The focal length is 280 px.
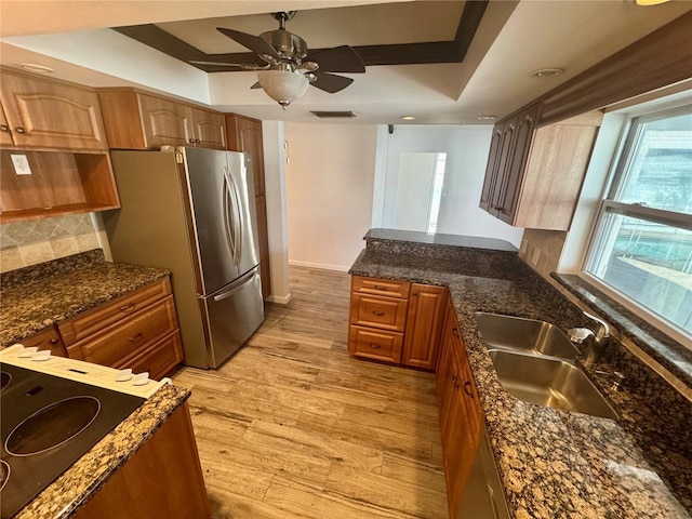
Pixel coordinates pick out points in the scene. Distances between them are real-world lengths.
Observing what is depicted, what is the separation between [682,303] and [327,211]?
3937mm

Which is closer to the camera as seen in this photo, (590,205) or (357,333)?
(590,205)

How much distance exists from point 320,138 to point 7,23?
348cm

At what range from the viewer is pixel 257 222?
10.3 ft

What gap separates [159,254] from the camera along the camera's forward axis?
6.95ft

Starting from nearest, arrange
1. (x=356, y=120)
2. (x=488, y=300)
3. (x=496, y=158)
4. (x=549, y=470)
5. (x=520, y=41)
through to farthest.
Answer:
(x=549, y=470) < (x=520, y=41) < (x=488, y=300) < (x=496, y=158) < (x=356, y=120)

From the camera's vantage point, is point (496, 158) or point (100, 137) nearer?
point (100, 137)

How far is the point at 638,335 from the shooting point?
45.9 inches

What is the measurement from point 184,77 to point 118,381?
204 centimetres

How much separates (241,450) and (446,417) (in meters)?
1.29

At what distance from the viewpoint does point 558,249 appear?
6.01 ft

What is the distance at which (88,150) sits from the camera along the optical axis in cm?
180

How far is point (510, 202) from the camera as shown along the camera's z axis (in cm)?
186

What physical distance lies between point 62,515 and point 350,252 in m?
4.20

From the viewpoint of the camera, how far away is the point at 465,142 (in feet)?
15.7

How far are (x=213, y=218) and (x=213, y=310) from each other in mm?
750

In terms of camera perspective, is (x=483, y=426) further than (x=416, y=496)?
No

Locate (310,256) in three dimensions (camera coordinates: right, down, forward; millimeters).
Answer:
(-620, -48, 4918)

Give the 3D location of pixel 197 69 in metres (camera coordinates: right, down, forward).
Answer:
(-1.13, -1.44, 2.12)

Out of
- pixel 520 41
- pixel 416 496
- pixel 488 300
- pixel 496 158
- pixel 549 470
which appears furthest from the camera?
pixel 496 158

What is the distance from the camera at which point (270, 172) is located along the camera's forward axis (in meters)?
3.12

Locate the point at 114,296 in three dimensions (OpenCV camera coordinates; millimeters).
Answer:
(-1458, 235, 1754)

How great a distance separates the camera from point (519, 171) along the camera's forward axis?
69.5 inches
